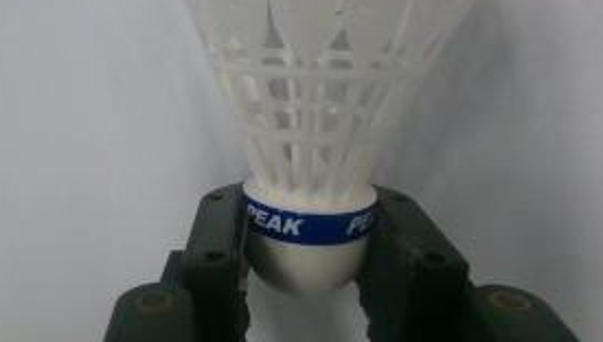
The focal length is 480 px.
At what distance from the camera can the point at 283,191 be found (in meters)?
0.07

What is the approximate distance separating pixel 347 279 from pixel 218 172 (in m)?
0.05

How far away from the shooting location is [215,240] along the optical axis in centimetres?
7.0

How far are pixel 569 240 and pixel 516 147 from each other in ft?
0.09

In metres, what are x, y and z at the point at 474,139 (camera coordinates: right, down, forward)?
(0.042, -0.008, 0.122)

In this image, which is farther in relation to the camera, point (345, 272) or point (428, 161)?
point (428, 161)

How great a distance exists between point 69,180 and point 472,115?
10.2 cm

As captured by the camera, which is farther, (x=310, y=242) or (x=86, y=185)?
(x=86, y=185)

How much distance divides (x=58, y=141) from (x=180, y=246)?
4.1cm

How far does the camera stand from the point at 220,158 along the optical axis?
11.8cm

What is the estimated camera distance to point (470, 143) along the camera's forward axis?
0.12 m

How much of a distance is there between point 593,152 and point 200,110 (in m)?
0.10

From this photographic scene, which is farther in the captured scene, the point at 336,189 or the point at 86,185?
the point at 86,185

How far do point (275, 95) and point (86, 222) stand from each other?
0.253 feet

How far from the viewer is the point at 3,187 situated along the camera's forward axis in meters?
0.12

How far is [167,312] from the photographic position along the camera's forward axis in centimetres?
5.8

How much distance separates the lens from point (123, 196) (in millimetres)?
117

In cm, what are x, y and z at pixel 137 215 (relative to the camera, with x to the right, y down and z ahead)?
(-4.2, 1.1, 11.7)

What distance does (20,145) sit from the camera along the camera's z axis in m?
0.12

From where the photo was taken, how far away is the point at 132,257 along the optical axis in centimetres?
11.7

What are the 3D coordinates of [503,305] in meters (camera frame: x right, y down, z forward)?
(0.027, 0.019, 0.067)
